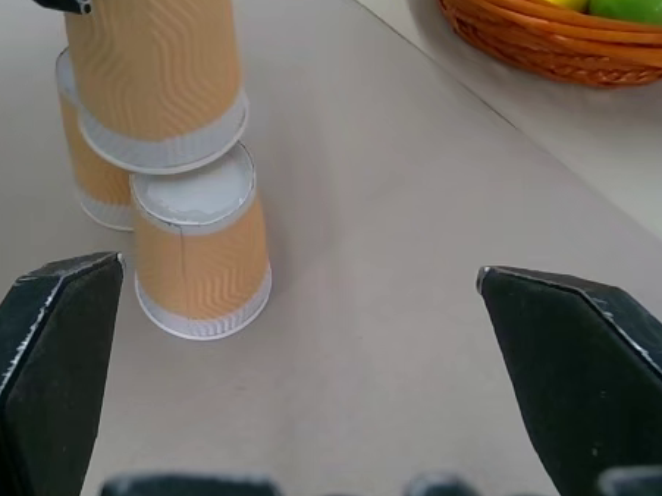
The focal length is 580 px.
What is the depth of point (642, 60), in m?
0.322
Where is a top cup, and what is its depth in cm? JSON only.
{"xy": [153, 53], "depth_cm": 18.5}
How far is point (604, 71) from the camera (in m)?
0.360
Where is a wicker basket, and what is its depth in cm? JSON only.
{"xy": [557, 43], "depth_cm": 33.0}
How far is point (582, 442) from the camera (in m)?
0.075
